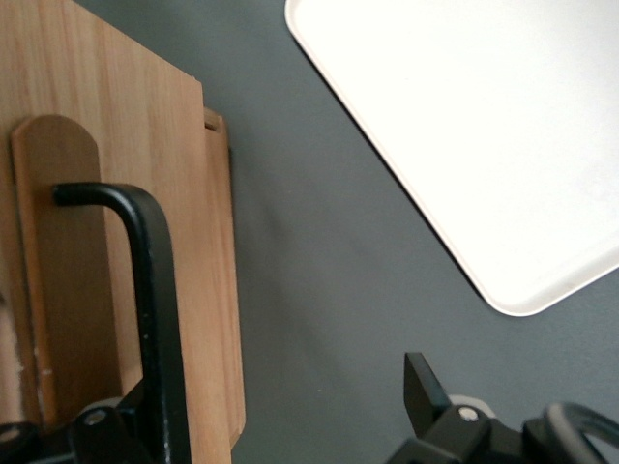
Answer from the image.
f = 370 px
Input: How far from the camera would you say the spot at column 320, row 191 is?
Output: 0.384 m
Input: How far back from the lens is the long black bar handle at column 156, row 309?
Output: 0.113 m
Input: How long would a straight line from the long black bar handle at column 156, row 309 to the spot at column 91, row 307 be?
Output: 0.041 m
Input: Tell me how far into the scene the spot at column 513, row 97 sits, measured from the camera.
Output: 0.339 m
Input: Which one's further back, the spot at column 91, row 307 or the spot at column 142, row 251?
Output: the spot at column 91, row 307
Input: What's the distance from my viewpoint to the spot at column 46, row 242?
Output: 0.121 m
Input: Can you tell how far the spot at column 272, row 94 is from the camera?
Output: 0.382 m
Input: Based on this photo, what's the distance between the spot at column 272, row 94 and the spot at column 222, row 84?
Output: 0.056 m
